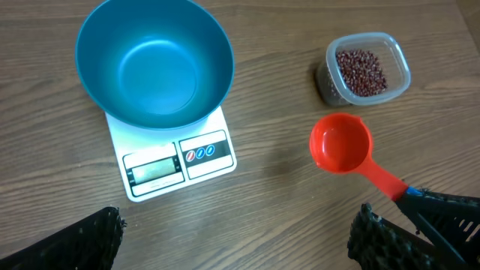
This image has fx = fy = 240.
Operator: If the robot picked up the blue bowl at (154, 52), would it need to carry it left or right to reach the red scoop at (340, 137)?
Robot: Right
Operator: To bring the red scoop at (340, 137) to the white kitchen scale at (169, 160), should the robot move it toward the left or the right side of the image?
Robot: Left
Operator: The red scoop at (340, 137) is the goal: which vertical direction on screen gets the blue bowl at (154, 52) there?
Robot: Down
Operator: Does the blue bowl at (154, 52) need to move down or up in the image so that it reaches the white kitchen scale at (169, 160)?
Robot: Down
